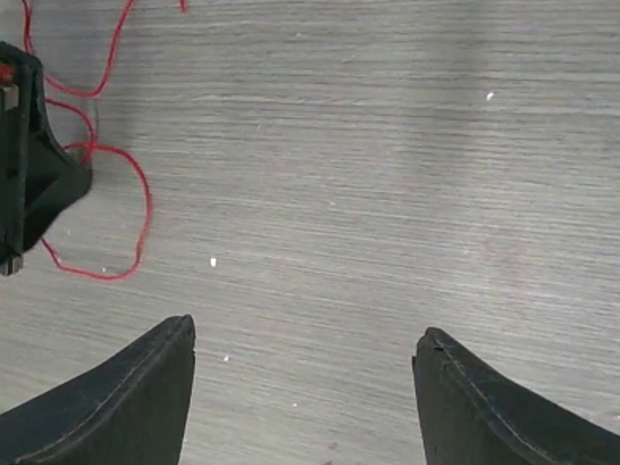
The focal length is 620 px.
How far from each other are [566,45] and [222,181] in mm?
177

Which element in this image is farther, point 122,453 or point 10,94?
point 10,94

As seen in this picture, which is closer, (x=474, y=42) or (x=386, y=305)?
(x=474, y=42)

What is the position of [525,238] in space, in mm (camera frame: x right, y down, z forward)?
(99, 3, 283)

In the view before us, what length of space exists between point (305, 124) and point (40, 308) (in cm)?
23.5

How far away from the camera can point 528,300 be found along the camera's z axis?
0.292m

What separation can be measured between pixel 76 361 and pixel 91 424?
1.200ft

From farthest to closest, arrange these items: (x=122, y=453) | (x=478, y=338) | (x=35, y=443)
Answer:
(x=478, y=338), (x=122, y=453), (x=35, y=443)

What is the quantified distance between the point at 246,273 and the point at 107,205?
0.313ft

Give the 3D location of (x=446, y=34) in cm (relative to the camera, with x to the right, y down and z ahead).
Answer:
(5.9, -8.5, 26.9)

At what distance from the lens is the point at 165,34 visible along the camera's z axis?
0.319m

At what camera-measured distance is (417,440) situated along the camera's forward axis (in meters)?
0.339

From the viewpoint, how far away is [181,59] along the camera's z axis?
32.0 centimetres

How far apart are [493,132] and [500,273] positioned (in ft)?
0.219

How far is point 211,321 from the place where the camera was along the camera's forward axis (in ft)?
1.200

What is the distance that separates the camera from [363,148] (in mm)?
299

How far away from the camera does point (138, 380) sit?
0.336 ft

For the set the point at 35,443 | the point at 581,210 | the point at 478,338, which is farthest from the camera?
the point at 478,338

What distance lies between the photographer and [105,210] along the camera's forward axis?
1.212 feet

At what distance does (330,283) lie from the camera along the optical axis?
0.328 m

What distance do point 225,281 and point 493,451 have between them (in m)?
0.280

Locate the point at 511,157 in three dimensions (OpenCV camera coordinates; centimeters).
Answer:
(8.9, -3.3, 27.5)

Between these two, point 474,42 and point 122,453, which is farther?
point 474,42
